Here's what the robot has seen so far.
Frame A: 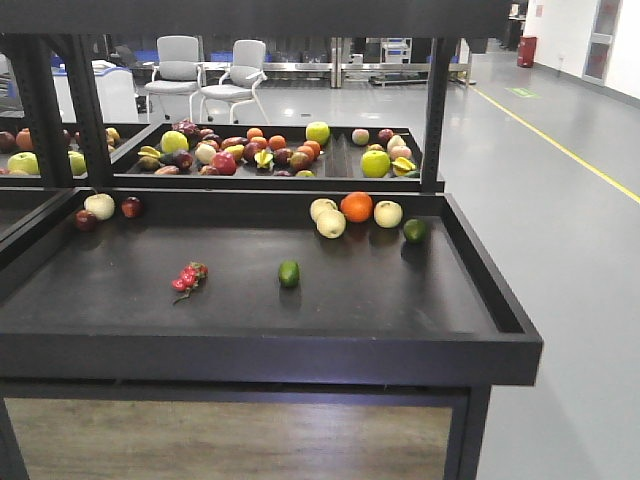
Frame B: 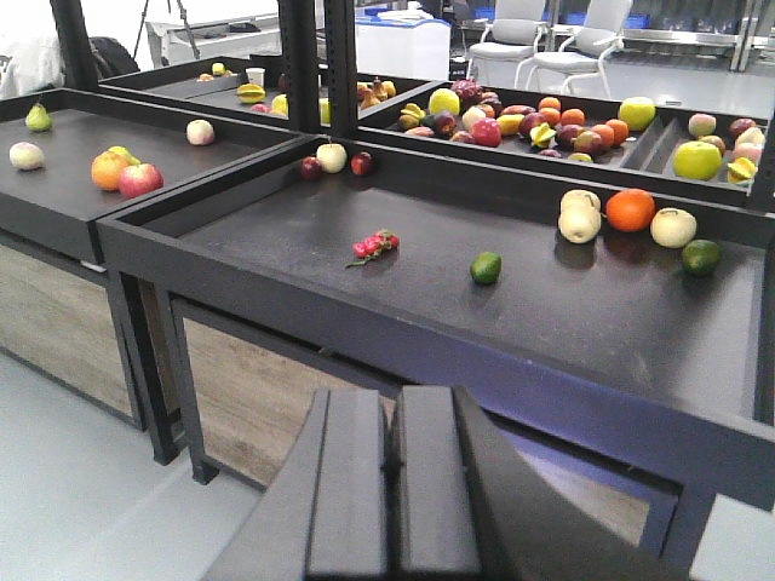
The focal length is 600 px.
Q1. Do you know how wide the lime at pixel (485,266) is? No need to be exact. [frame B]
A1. 0.05 metres

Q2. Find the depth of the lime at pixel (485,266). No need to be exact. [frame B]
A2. 1.04 metres

